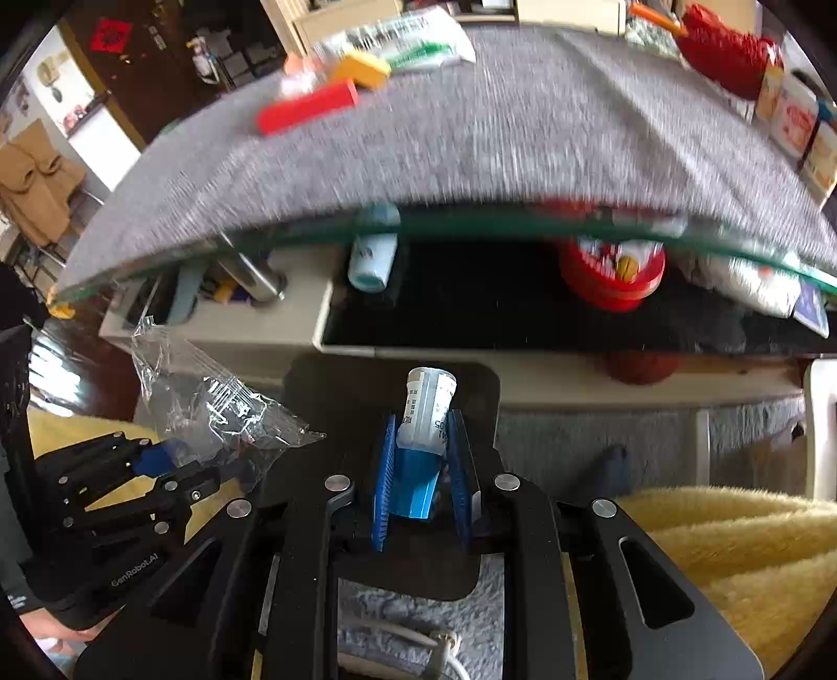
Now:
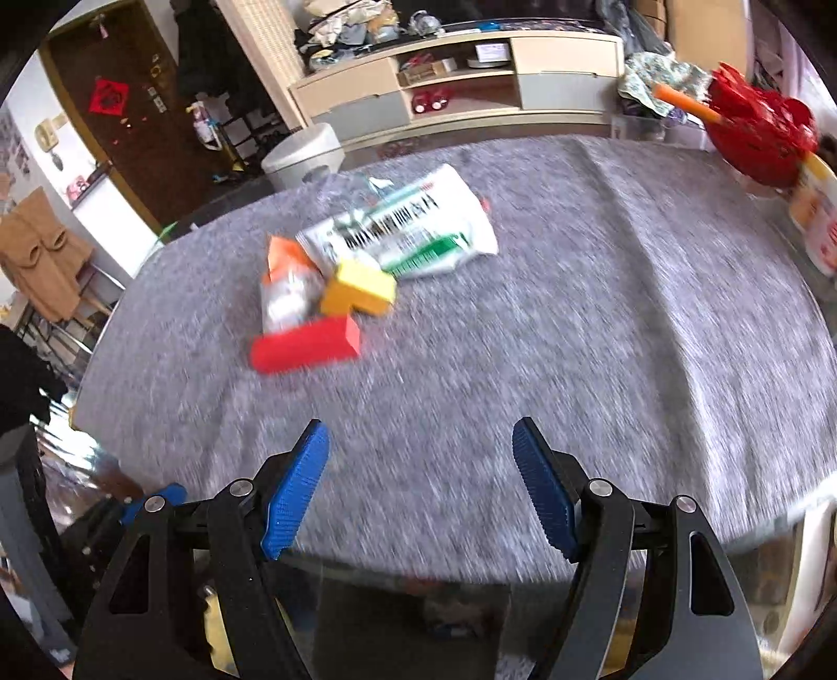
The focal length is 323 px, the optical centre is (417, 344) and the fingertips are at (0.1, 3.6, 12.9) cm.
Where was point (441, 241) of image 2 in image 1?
[431, 46]
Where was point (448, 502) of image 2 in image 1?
[428, 151]
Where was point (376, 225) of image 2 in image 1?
[381, 34]
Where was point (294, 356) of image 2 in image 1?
[297, 113]
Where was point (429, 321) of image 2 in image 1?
[417, 86]
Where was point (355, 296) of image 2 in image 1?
[358, 69]
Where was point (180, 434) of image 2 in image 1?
[167, 208]
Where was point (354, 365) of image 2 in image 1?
[349, 110]
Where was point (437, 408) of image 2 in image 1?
[420, 114]
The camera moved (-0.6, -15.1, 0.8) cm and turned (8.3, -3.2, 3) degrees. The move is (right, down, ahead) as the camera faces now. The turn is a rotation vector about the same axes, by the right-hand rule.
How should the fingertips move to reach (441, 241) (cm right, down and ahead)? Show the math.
In image 1: (431, 46)
Lens distortion: too large to triangulate
Estimated depth ≈ 20.8 cm
Right of the camera ≈ 1.6 cm
Down from the camera ≈ -6.9 cm
Offset = (right, down, depth) - fingertips = (1.6, -6.9, 20.8) - (0.1, 3.6, 12.9) = (1.5, -10.5, 7.9) cm
Would the fingertips close on that exact spot? no
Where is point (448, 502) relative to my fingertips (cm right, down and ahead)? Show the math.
In image 1: (428, 151)
Lens distortion: too large to triangulate
Estimated depth ≈ 14.2 cm
Right of the camera ≈ 1.5 cm
Down from the camera ≈ 7.6 cm
Offset = (right, down, depth) - fingertips = (1.5, 7.6, 14.2) - (0.1, 3.6, 12.9) = (1.4, 4.0, 1.3) cm
Would the fingertips close on that exact spot? no
